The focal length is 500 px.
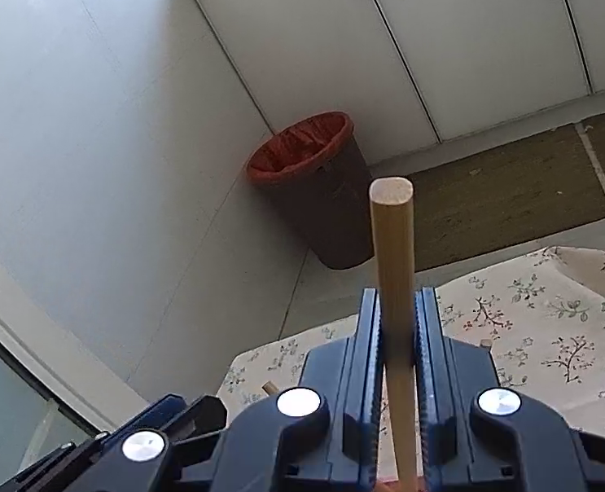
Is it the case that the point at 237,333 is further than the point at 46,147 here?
Yes

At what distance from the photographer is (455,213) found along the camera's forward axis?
1119mm

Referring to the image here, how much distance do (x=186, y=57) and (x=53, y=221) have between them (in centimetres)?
53.5

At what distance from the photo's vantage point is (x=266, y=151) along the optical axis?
119.8 cm

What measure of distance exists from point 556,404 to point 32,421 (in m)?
0.556

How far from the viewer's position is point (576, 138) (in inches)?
42.05

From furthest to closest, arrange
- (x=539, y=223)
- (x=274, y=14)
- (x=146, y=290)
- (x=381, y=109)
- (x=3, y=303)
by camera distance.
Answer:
(x=381, y=109) → (x=274, y=14) → (x=539, y=223) → (x=146, y=290) → (x=3, y=303)

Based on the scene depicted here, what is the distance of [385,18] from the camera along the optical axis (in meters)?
1.031

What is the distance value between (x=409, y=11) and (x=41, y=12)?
766mm

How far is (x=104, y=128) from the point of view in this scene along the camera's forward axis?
0.821 meters

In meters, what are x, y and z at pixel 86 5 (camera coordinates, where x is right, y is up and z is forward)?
(-0.425, 0.425, 0.803)

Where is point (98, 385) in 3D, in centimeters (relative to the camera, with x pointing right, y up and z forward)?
(-25.6, -17.5, 57.0)

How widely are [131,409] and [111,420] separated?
0.039 meters

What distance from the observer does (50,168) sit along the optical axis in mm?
707

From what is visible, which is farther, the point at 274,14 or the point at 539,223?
the point at 274,14

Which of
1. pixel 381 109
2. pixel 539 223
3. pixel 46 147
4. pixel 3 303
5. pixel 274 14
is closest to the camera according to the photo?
pixel 3 303

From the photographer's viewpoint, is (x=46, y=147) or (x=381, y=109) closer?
(x=46, y=147)

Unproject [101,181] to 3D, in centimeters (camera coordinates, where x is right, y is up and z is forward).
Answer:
(-34.4, 9.8, 79.9)

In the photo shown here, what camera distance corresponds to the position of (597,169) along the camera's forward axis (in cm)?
95.8

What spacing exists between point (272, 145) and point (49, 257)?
0.663 meters

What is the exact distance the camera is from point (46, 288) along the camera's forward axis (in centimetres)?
66.3

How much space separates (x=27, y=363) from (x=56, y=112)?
0.422m

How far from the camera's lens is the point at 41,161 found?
2.271 ft
